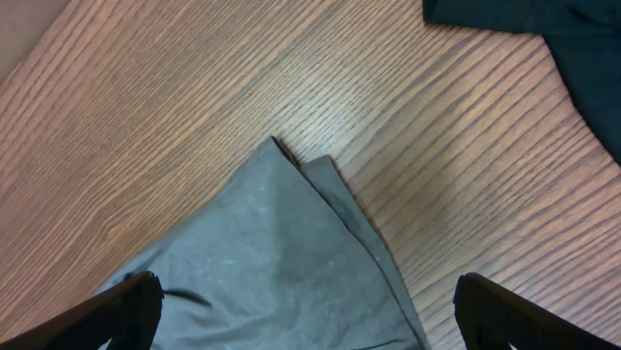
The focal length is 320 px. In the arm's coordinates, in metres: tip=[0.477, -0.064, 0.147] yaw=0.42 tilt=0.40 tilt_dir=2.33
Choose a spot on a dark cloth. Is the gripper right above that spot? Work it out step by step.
Dark cloth: pixel (576, 23)
Where the gripper would land: (335, 208)
Offset right in the image ≈ 0.160 m
Offset up in the image ≈ 0.130 m
Image right, in the arm's axes = (cos(yaw), sin(yaw)) = (cos(0.42), sin(0.42)) = (0.913, 0.408)
Image up, in the arm's axes = (-sin(yaw), cos(yaw)) = (-0.408, 0.913)
Move = offset right * image right + offset up * image up = 0.160 * (0.913, 0.408) + 0.130 * (-0.408, 0.913) = (0.093, 0.184) m
Goal = tip + move = (0.477, -0.064) + (0.093, 0.184) = (0.570, 0.120) m
Distance to move = sqrt(0.093^2 + 0.184^2) = 0.206 m
Lined up (within 0.02 m)? 0.206 >= 0.02, so no
